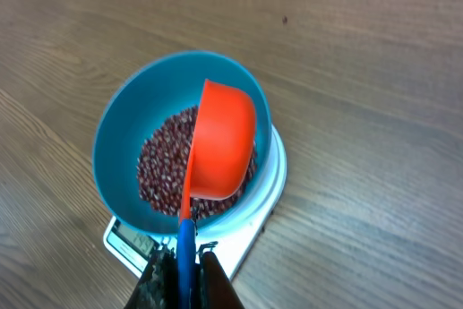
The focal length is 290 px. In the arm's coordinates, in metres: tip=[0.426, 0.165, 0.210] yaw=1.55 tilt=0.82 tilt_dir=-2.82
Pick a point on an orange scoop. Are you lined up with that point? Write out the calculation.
Orange scoop: pixel (225, 129)
Spot straight below the gripper: (267, 262)
Gap right in the image ≈ 0.007 m, ignoring height (the point only appears left of the landing spot because of the viewpoint)
Gap up in the image ≈ 0.058 m
Image right, in the arm's axes = (cos(yaw), sin(yaw)) = (cos(1.55), sin(1.55)) = (0.021, 1.000)
Image up, in the arm's axes = (-sin(yaw), cos(yaw)) = (-1.000, 0.021)
Move = gap right × image right + gap up × image up = 0.007 × (0.021, 1.000) + 0.058 × (-1.000, 0.021) = (-0.058, 0.008) m
New position = tip + move = (0.426, 0.165) + (-0.058, 0.008) = (0.368, 0.173) m
Distance to move = √((-0.058)² + 0.008²) = 0.059 m
Lined up (within 0.02 m)? 0.059 ≥ 0.02, so no
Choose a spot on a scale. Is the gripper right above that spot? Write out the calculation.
Scale: pixel (133, 245)
Spot straight below the gripper: (267, 262)
Gap right in the image ≈ -0.147 m
Gap up in the image ≈ 0.017 m
Image right, in the arm's axes = (cos(yaw), sin(yaw)) = (cos(1.55), sin(1.55)) = (0.021, 1.000)
Image up, in the arm's axes = (-sin(yaw), cos(yaw)) = (-1.000, 0.021)
Move = gap right × image right + gap up × image up = -0.147 × (0.021, 1.000) + 0.017 × (-1.000, 0.021) = (-0.020, -0.147) m
New position = tip + move = (0.426, 0.165) + (-0.020, -0.147) = (0.406, 0.018) m
Distance to move = √((-0.020)² + (-0.147)²) = 0.148 m
Lined up (within 0.02 m)? 0.148 ≥ 0.02, so no
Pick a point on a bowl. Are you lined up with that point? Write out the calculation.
Bowl: pixel (161, 90)
Spot straight below the gripper: (267, 262)
Gap right in the image ≈ -0.088 m
Gap up in the image ≈ 0.168 m
Image right, in the arm's axes = (cos(yaw), sin(yaw)) = (cos(1.55), sin(1.55)) = (0.021, 1.000)
Image up, in the arm's axes = (-sin(yaw), cos(yaw)) = (-1.000, 0.021)
Move = gap right × image right + gap up × image up = -0.088 × (0.021, 1.000) + 0.168 × (-1.000, 0.021) = (-0.170, -0.084) m
New position = tip + move = (0.426, 0.165) + (-0.170, -0.084) = (0.256, 0.081) m
Distance to move = √((-0.170)² + (-0.084)²) = 0.190 m
Lined up (within 0.02 m)? 0.190 ≥ 0.02, so no
